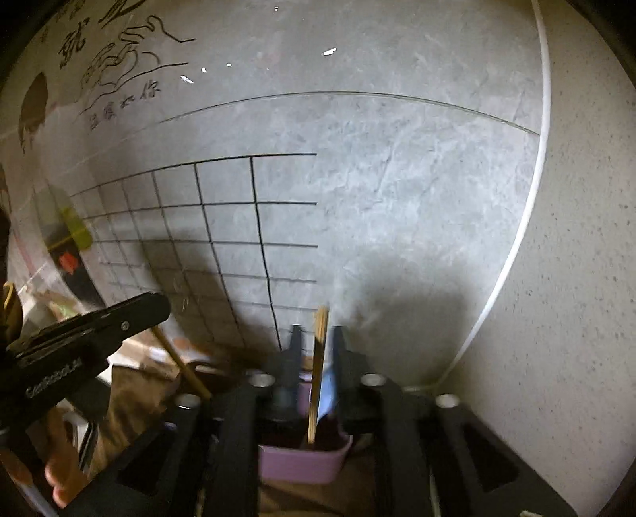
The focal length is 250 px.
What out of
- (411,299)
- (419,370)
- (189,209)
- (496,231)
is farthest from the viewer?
(419,370)

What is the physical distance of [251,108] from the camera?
0.366 ft

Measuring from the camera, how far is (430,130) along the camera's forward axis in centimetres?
10.6

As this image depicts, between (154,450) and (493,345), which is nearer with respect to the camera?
(154,450)

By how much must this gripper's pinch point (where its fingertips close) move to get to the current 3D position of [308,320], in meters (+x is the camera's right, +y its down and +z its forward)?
(-0.008, 0.007, 0.079)

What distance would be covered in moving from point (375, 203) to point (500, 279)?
12.1cm

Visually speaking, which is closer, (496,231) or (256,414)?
(256,414)

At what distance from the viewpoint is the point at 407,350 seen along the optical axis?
0.217 m

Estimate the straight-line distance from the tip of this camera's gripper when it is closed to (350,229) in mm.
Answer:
68

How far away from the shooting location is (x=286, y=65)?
95mm

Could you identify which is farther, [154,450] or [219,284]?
[219,284]

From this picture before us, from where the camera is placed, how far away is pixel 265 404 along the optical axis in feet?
0.226

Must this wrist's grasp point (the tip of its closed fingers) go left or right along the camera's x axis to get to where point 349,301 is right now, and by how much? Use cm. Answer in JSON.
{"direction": "right", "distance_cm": 2.4}

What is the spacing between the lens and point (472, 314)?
180 mm

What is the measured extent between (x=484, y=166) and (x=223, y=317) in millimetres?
246

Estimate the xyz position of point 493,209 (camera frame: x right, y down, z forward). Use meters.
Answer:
(0.114, -0.039, 0.124)

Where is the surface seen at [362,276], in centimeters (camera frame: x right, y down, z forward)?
(3.2, 0.5, 17.1)

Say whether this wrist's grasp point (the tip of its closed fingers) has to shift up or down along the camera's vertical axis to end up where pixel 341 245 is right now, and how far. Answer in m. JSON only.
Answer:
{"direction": "up", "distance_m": 0.052}

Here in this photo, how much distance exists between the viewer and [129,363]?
0.319 meters

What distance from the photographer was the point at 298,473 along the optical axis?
0.186m

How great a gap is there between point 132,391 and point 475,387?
0.460 metres

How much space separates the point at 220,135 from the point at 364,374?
14.6 cm

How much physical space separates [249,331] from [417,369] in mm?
184

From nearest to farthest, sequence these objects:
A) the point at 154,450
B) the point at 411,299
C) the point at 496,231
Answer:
the point at 154,450 → the point at 496,231 → the point at 411,299

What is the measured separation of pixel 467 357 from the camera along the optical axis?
0.198 m

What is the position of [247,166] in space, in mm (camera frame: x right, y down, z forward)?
(-42, -62, 133)
